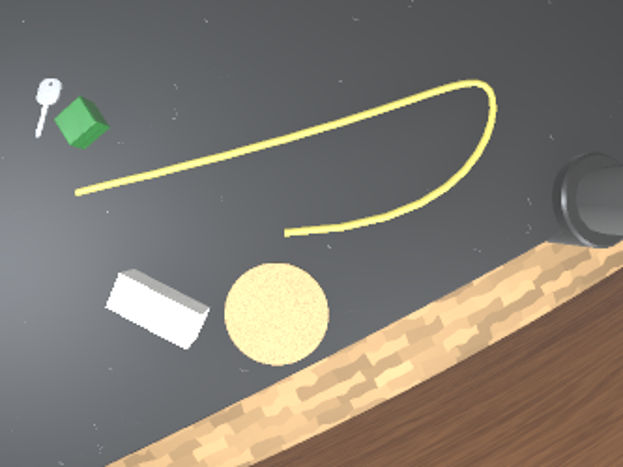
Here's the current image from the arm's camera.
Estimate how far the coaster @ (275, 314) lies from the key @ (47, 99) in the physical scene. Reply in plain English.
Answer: That's roughly 11.6 in.
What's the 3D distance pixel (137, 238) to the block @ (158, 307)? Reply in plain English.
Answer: That's roughly 2.8 in.
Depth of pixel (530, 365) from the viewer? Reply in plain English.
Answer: Maybe 34.7 in.
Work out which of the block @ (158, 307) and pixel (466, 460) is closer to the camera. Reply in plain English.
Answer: That's the block @ (158, 307).
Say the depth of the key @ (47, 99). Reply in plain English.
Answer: The depth is 15.2 in.
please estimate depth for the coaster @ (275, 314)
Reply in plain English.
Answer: Estimated at 15.4 in.
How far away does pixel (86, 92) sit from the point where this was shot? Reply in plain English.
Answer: 15.3 in, roughly.
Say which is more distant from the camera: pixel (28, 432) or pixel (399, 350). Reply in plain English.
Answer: The farther one is pixel (399, 350).
